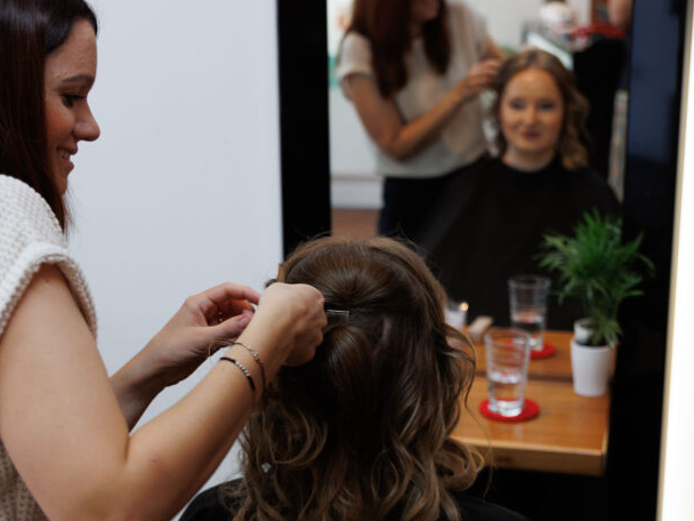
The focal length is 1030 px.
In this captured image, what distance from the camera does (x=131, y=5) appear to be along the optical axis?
2045 millimetres

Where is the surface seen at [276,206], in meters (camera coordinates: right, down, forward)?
(-0.14, -0.11, 2.07)

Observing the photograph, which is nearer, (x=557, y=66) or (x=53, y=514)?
(x=53, y=514)

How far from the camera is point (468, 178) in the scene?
2.20 metres

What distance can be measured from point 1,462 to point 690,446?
1450 millimetres

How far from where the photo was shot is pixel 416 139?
7.17 ft

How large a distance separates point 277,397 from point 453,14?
1084 millimetres

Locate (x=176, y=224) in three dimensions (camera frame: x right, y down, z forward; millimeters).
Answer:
(-355, -75, 2130)

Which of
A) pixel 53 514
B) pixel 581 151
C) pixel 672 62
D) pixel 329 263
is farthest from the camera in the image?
pixel 581 151

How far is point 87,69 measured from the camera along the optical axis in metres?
1.07

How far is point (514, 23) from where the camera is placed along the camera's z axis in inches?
80.8

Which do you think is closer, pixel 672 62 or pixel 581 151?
pixel 672 62

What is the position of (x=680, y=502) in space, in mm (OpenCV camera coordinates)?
(663, 480, 2042)

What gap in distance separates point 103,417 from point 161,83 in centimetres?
131

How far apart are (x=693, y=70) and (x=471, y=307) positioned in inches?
27.4

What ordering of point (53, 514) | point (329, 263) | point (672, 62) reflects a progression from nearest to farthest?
point (53, 514), point (329, 263), point (672, 62)

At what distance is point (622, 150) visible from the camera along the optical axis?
199 centimetres

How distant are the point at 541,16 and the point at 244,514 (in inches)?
46.9

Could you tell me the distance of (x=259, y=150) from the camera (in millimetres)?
2047

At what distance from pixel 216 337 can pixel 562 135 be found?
3.82 feet

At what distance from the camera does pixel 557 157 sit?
214 cm

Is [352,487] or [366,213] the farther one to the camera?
[366,213]

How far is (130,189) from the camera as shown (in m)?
2.13
